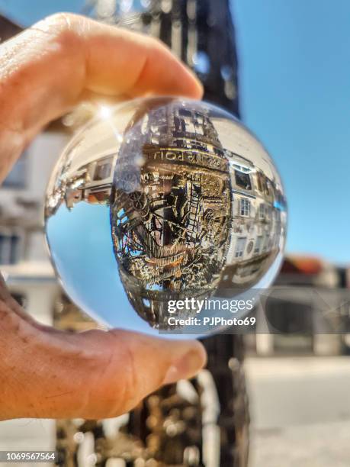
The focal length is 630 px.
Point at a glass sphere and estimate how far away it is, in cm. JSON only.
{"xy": [164, 214], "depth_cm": 15.2}
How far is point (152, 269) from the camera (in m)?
0.157
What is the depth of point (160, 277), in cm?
15.8
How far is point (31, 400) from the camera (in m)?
0.178
